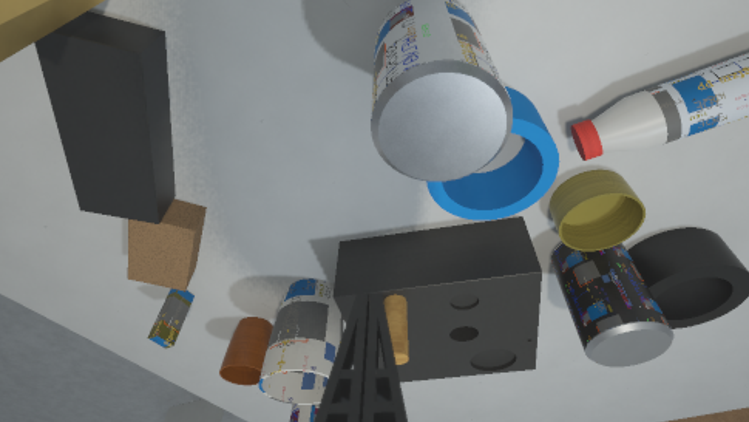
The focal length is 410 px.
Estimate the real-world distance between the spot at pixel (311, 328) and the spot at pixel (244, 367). 6.5 in.
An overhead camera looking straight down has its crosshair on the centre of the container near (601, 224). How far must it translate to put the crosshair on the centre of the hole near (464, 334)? 6.7 in.
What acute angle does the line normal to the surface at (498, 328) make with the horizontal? 90°.
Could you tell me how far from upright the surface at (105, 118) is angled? 90°.
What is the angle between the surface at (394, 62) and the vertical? 0°.
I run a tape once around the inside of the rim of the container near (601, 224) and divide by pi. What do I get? 2.8 in.
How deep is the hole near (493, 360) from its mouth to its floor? 0.2 in.
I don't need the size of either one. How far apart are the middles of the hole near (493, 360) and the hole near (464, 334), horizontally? 2.7 in.
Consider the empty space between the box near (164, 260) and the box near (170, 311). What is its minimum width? 1.6 in.
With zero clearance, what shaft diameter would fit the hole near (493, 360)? 2.0 in.
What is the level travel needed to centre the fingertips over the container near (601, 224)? 9.8 in.
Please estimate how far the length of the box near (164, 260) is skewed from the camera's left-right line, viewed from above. 69°.
